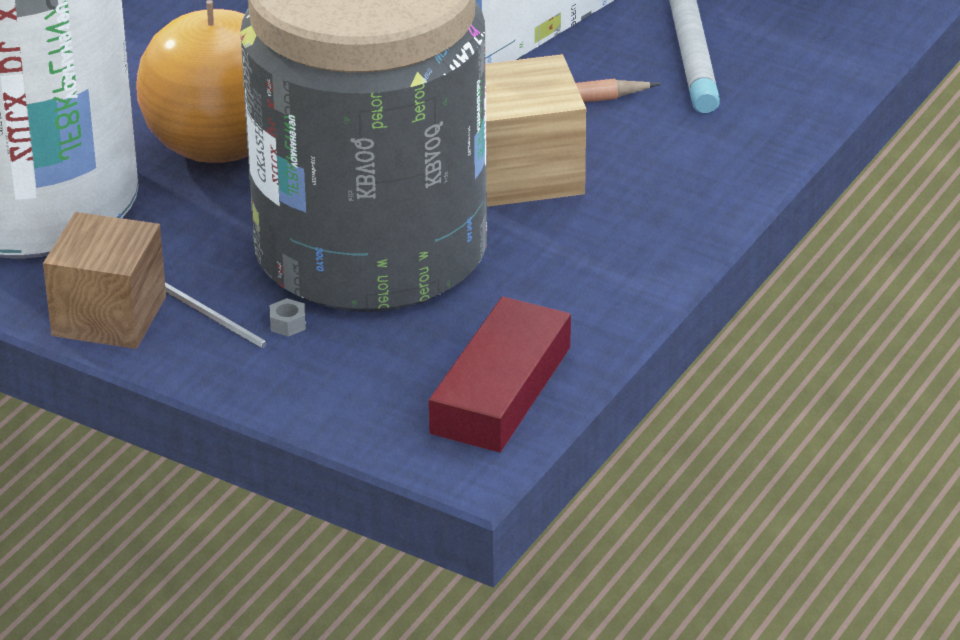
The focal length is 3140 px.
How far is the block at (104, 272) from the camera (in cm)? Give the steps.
Real size ≈ 4.7 cm
Opposite edges: (95, 342), (113, 217)
Size in pixels = √((113 − 95)² + (342 − 217)²) = 126 px
Distance = focal length × real size / size in pixels = 3140 × 4.7 / 126 = 117.1 cm
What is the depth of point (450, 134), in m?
1.13
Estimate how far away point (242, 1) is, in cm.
134.8
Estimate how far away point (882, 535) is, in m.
2.20
